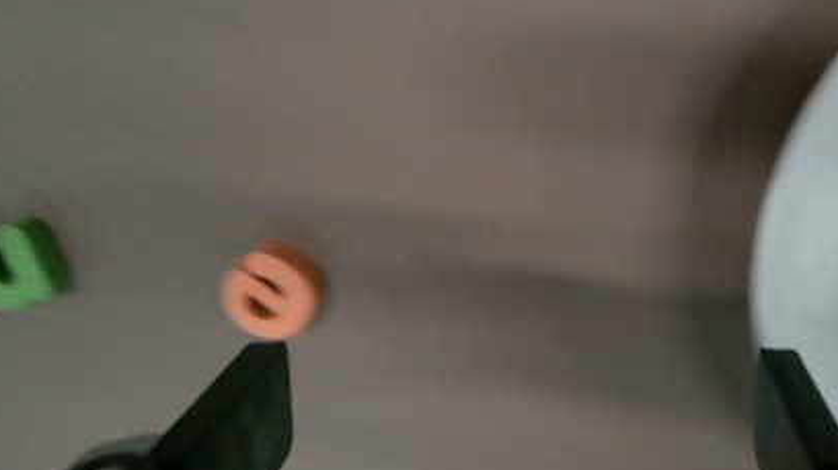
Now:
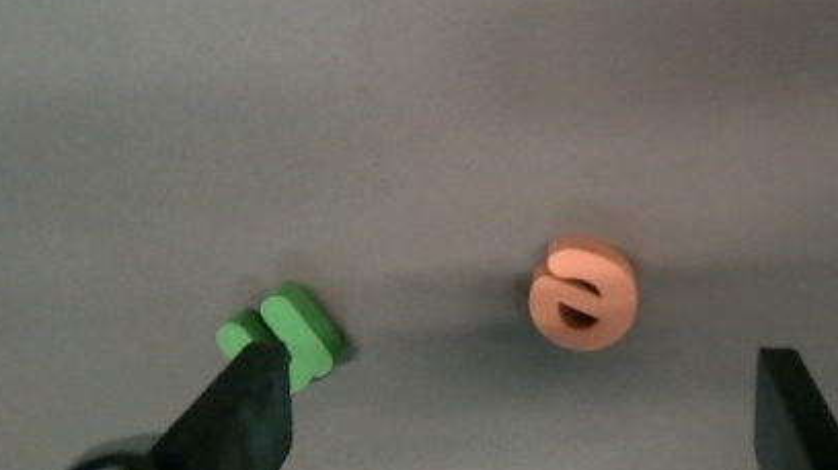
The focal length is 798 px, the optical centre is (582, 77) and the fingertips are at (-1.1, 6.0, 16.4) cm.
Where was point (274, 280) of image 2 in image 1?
[19, 211]
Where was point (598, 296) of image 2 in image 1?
[280, 295]
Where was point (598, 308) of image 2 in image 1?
[278, 304]
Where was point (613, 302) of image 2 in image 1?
[292, 302]
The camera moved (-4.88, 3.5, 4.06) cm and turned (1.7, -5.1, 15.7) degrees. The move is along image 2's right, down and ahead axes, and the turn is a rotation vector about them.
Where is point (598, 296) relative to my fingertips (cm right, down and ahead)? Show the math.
In image 1: (280, 295)
Lens distortion: small
Without the rotation = (280, 295) rotated by (-1.7, 5.1, -15.7) degrees = (427, 378)
Disparity in x = 427 - 598 = -171 px
Pixels from centre = 427 - 582 = -155 px
Depth = (focal length * move right - pixels from centre * move ahead) / disparity = (798 * (-4.88) - (-155) * 4.06) / (-171) = (-3894.24 - (-629.3)) / (-171) = -3264.94 / (-171) = 19.1 cm
Right of the camera = (x - centre x) * depth / focal length = (598 - 582) * 19.1 / 798 = 0.4 cm
Down from the camera = (y - centre y) * depth / focal length = (296 - 77) * 19.1 / 798 = 5.2 cm
From the fingertips = (right, down, depth) - fingertips = (0.4, 5.2, 19.1) - (-1.1, 6.0, 16.4) = (1.5, -0.8, 2.7) cm
Is that point where the fingertips would close? no
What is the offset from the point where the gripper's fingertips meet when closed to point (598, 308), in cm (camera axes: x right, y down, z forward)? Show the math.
In image 1: (278, 304)
Lens distortion: small
Without the rotation = (278, 304) rotated by (-1.7, 5.1, -15.7) degrees = (427, 387)
Disparity in x = 427 - 598 = -171 px
Pixels from centre = 427 - 582 = -155 px
Depth = (focal length * move right - pixels from centre * move ahead) / disparity = (798 * (-4.88) - (-155) * 4.06) / (-171) = (-3894.24 - (-629.3)) / (-171) = -3264.94 / (-171) = 19.1 cm
Right of the camera = (x - centre x) * depth / focal length = (598 - 582) * 19.1 / 798 = 0.4 cm
Down from the camera = (y - centre y) * depth / focal length = (308 - 77) * 19.1 / 798 = 5.5 cm
From the fingertips = (right, down, depth) - fingertips = (0.4, 5.5, 19.1) - (-1.1, 6.0, 16.4) = (1.5, -0.5, 2.7) cm
Is that point where the fingertips would close? no
